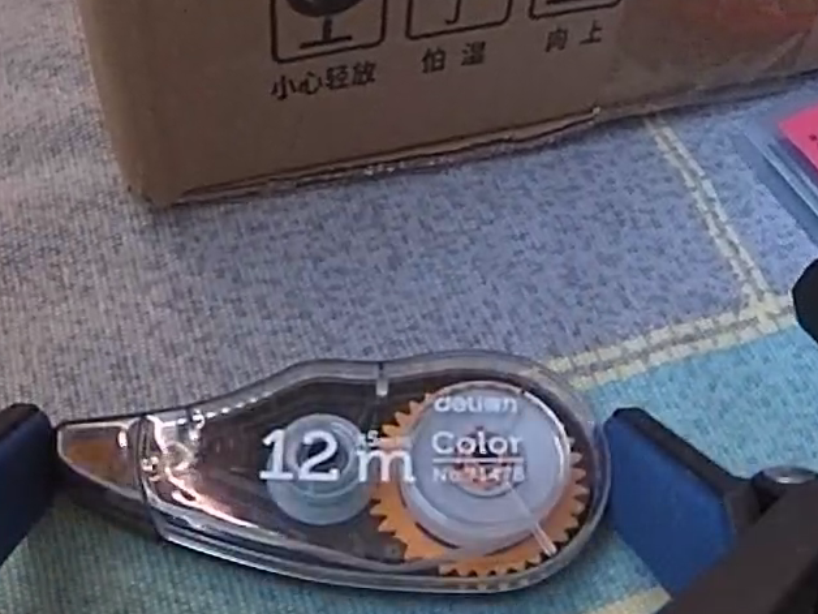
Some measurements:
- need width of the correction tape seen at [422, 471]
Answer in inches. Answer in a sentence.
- In reality, the correction tape seen at [422, 471] is 1.3 in wide.
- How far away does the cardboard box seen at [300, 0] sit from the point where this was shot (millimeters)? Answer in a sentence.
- Measured from the camera, the cardboard box seen at [300, 0] is 157 mm away.
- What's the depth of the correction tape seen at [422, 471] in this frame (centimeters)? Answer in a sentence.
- Along the camera's viewing axis, the correction tape seen at [422, 471] is 13.5 cm out.
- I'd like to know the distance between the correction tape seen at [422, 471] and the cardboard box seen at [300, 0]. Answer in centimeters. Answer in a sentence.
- distance from the correction tape seen at [422, 471] to the cardboard box seen at [300, 0] is roughly 7.7 cm
